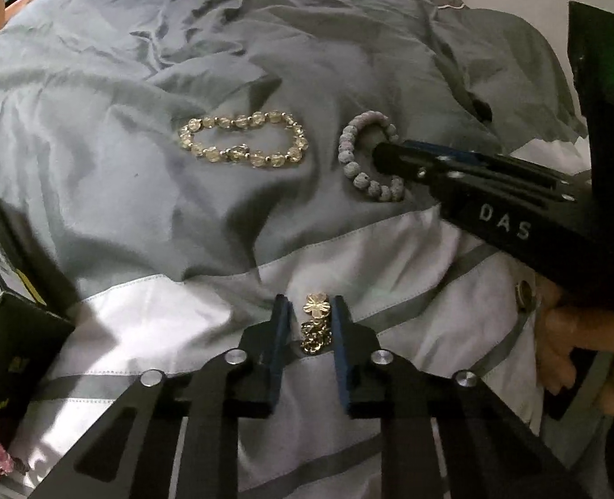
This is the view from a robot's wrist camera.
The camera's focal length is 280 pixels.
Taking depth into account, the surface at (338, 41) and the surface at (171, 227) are 9 in apart.
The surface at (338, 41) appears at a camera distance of 8 in.
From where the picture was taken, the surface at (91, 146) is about 4 in away.
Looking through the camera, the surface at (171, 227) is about 4 in away.
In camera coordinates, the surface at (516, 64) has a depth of 8 in.
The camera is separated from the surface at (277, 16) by 8 in.
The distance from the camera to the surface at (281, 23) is 8 in.
